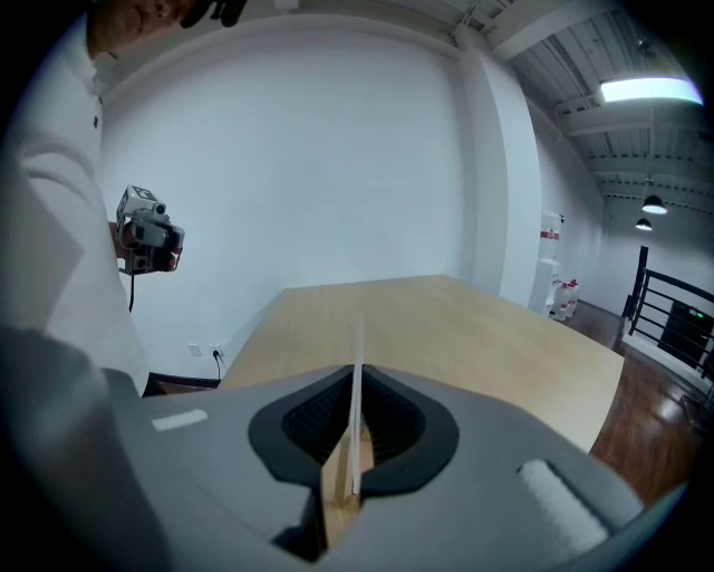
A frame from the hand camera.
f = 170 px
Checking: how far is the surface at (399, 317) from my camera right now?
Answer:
53.1 centimetres
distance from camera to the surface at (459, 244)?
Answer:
102.3 centimetres
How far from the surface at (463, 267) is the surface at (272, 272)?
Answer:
123.0 centimetres
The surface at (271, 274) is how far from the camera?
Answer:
85.7 centimetres
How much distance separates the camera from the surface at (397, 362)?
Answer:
33.8 centimetres
